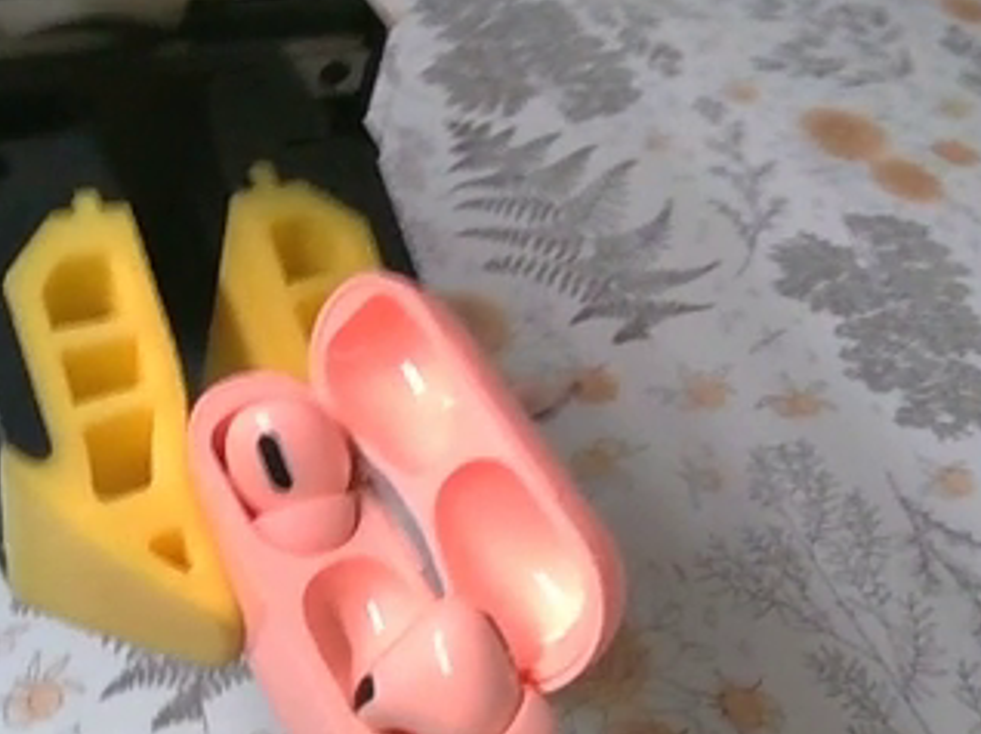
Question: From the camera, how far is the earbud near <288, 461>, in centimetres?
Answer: roughly 15.1 centimetres

